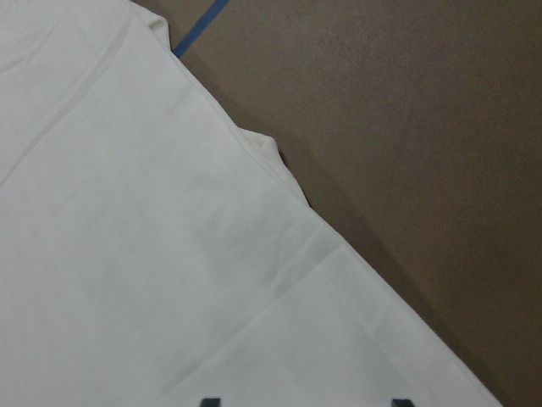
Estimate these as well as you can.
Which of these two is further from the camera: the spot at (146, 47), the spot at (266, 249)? spot at (146, 47)
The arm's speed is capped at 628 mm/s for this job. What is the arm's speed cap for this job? The arm's speed is capped at 628 mm/s.
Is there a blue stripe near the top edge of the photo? Yes, there is.
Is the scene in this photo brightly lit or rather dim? The scene is rather dim.
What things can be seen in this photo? White cloth, brown surface, blue stripe, two dark tips at the bottom edge
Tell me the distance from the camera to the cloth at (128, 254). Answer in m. 0.26
